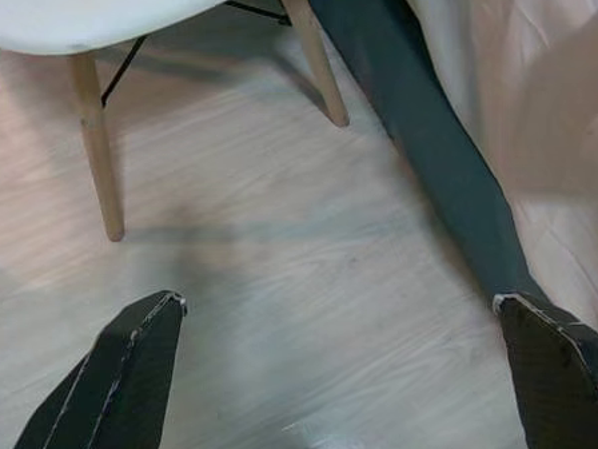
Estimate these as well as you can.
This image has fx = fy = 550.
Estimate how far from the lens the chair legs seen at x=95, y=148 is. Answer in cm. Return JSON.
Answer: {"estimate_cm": 64.4}
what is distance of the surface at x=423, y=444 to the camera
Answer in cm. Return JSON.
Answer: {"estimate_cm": 64.0}
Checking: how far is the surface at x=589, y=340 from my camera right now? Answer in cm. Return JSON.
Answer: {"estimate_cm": 8.4}
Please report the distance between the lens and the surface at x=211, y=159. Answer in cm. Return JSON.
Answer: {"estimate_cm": 80.6}
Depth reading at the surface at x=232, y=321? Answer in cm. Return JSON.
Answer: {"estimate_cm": 69.8}
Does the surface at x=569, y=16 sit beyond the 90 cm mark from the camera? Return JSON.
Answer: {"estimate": false}
